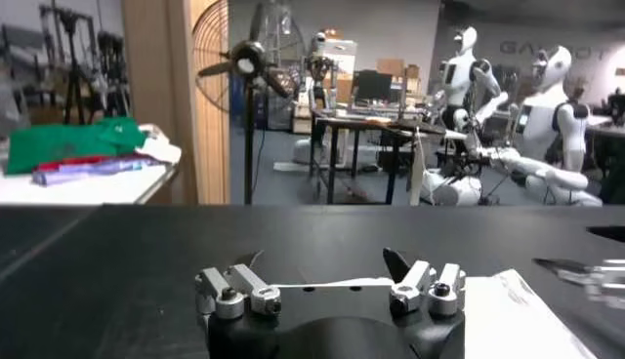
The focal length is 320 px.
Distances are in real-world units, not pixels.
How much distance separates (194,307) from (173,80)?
1.212 metres

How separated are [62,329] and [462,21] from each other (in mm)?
7880

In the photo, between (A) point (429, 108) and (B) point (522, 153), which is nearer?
(B) point (522, 153)

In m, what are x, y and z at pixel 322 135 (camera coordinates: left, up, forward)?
(-0.120, 0.564, 3.974)

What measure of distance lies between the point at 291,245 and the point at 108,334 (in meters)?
0.245

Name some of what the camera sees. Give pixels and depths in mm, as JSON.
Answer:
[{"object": "shirt", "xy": [513, 313], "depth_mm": 338}]

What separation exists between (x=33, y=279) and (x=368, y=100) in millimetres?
3909

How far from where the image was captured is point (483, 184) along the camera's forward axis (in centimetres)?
319.2

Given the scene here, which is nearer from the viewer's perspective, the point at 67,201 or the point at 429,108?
the point at 67,201

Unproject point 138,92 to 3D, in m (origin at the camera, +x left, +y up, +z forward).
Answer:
(0.762, 0.386, 1.389)

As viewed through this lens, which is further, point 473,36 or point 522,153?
point 473,36

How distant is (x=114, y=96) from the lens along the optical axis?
298.1cm

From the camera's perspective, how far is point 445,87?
2.729m

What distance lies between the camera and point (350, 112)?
2590 millimetres

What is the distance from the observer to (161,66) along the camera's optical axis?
1.325m

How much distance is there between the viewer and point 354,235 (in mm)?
520

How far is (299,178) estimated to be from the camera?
11.275 ft

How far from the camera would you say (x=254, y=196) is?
2837 millimetres
